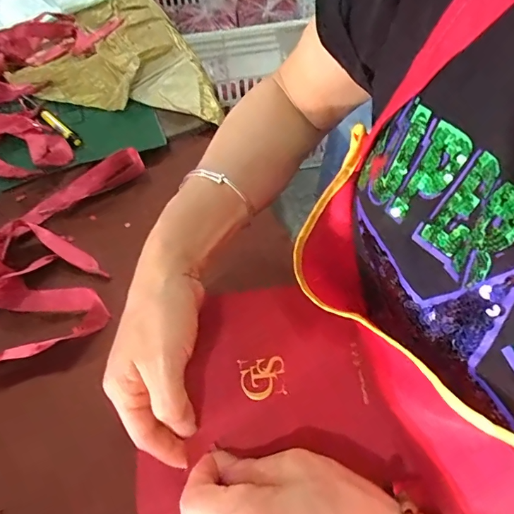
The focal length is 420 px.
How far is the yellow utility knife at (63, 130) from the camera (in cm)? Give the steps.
Edges: (41, 110), (81, 145)
True size across the view ≈ 6.1 cm
Apparent size = √((81 - 41)² + (145 - 110)²) = 53 px
Distance = focal length · true size / apparent size = 420 · 6.1 / 53 = 48.3 cm
